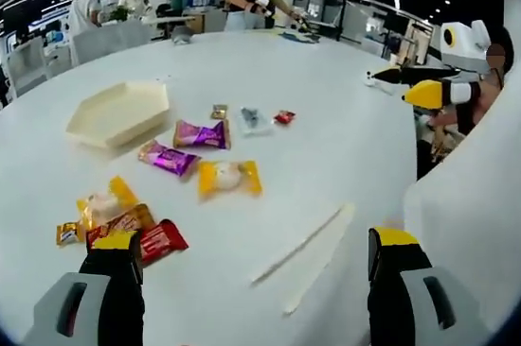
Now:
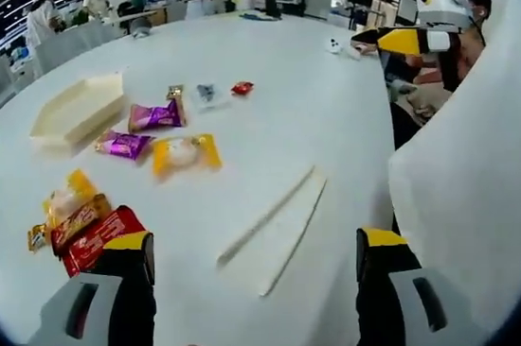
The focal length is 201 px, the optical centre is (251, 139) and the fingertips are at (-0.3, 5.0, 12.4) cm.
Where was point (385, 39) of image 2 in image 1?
[411, 92]
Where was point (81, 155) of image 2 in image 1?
[122, 160]
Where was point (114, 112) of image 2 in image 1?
[158, 123]
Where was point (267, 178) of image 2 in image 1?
[302, 210]
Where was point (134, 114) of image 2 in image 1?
[180, 131]
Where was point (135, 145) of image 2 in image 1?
[182, 162]
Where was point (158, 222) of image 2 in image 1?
[200, 239]
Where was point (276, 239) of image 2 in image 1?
[305, 266]
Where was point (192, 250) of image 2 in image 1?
[231, 269]
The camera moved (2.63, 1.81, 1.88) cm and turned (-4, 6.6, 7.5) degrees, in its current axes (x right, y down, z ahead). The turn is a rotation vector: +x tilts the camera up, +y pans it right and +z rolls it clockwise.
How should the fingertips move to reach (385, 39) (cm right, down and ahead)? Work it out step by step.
Same point in image 1: (411, 92)
Lens distortion: too large to triangulate
Depth by eye ≈ 14.3 cm
Right of the camera ≈ 12.9 cm
Down from the camera ≈ -9.7 cm
From the fingertips = (right, down, depth) − fingertips = (12.9, -9.7, 14.3) − (-0.3, 5.0, 12.4) = (13.2, -14.7, 1.9) cm
Between the fingers? no
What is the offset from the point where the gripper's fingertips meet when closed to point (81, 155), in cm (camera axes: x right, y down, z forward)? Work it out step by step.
Same point in image 1: (122, 160)
Lens distortion: too large to triangulate
Depth by eye ≈ 20.0 cm
Right of the camera ≈ -23.0 cm
Down from the camera ≈ 2.2 cm
From the fingertips = (right, down, depth) − fingertips = (-23.0, 2.2, 20.0) − (-0.3, 5.0, 12.4) = (-22.7, -2.8, 7.6) cm
Between the fingers? no
